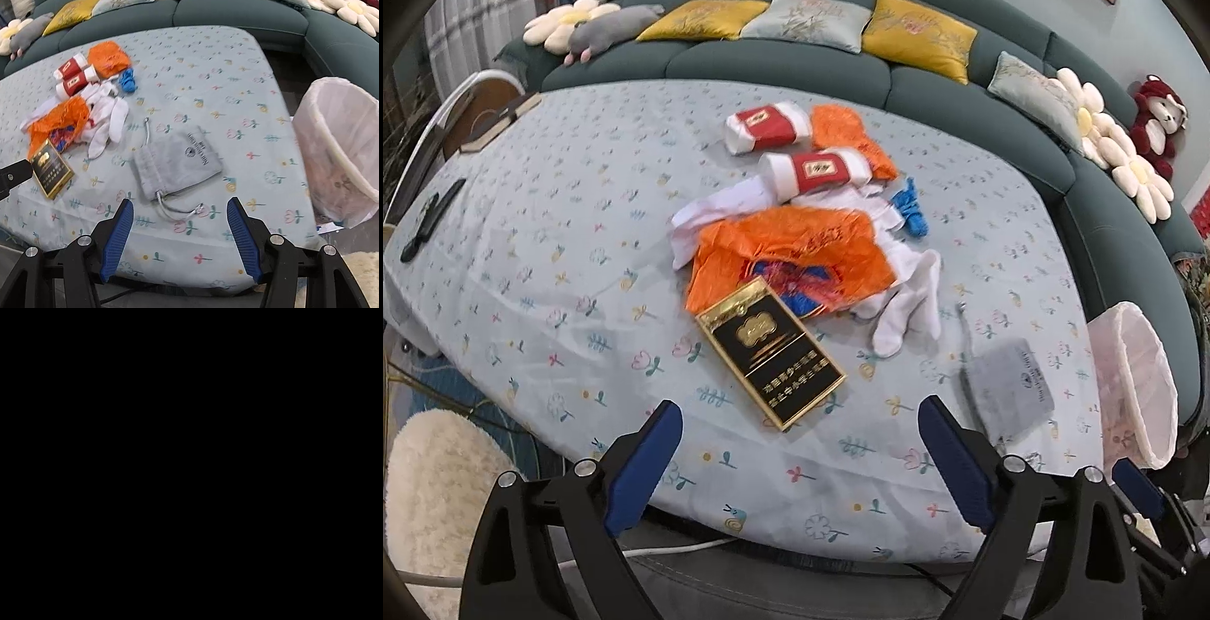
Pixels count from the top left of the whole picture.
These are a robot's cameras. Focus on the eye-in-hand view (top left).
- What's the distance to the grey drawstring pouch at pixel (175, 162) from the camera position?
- 22.9 cm, roughly.
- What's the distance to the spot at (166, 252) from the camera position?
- 17.8 cm, roughly.
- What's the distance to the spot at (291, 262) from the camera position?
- 6.0 cm, roughly.
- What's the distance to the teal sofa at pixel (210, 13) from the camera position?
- 74.2 cm, roughly.
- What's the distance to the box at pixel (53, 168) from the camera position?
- 22.9 cm, roughly.
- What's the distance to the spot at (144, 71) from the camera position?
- 35.4 cm, roughly.
